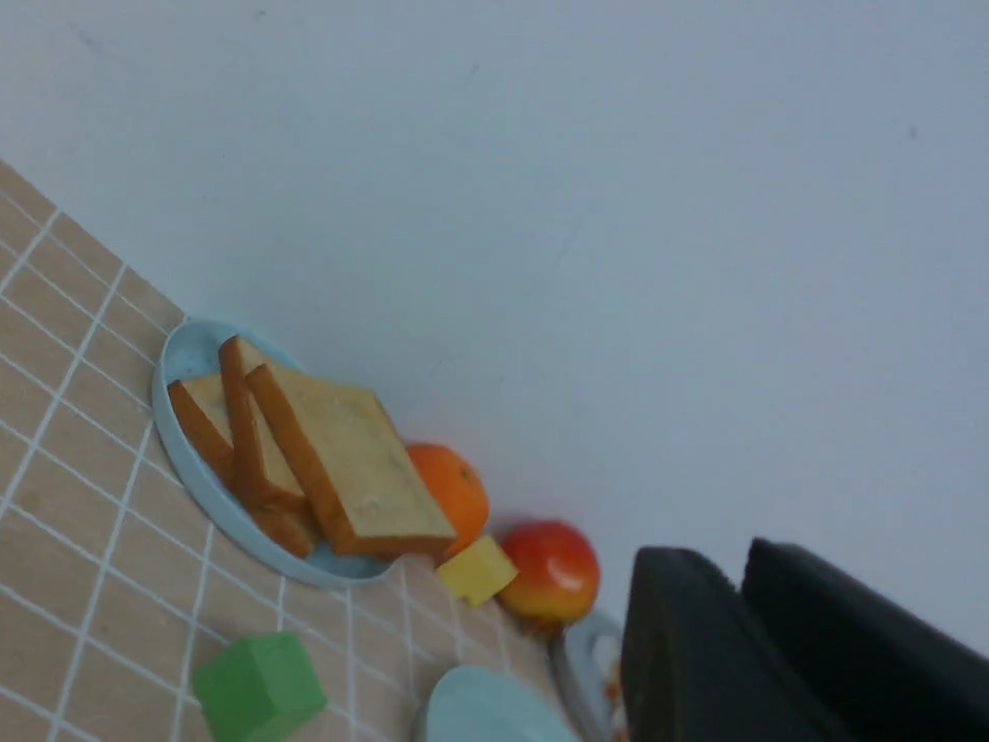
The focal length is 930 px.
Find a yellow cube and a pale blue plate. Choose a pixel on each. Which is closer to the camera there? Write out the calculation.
Yellow cube: pixel (478, 573), depth ≈ 60.8 cm
Pale blue plate: pixel (483, 709), depth ≈ 53.1 cm
Depths: 53.1 < 60.8
Closer: pale blue plate
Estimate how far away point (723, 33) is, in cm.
50.2
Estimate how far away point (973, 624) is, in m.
0.746
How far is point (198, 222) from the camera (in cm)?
55.7
